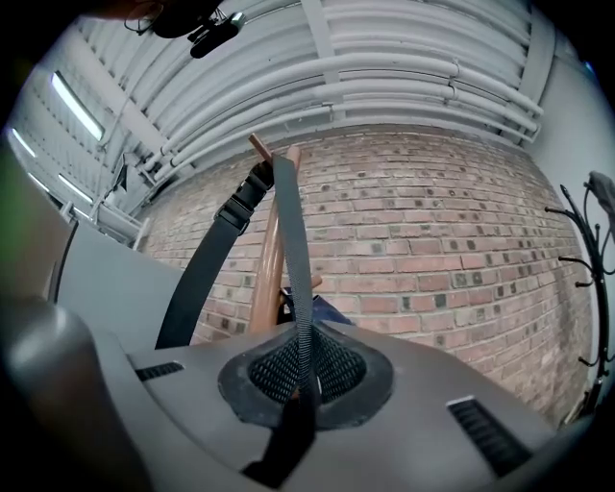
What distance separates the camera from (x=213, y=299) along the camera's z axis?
527 millimetres

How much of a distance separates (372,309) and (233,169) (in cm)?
121.3

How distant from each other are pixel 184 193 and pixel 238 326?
1.417 m

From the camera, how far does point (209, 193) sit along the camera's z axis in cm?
89.4

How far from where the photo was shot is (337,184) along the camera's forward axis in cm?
59.7

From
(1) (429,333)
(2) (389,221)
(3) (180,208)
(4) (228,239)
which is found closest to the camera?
(4) (228,239)

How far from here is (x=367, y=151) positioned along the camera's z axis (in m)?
0.653

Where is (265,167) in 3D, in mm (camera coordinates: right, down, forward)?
(-74, -136, 225)

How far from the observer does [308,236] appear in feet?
1.726

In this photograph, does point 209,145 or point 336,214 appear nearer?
point 336,214

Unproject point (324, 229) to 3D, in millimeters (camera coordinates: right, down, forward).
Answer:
(55, -64, 522)

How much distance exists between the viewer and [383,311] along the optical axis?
362 mm

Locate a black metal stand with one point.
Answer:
(602, 300)

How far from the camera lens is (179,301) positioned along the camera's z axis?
0.133m

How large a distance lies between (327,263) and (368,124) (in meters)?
1.020

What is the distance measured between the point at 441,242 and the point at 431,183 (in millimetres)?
289

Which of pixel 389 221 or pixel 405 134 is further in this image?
pixel 405 134

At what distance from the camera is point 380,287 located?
39.2 centimetres
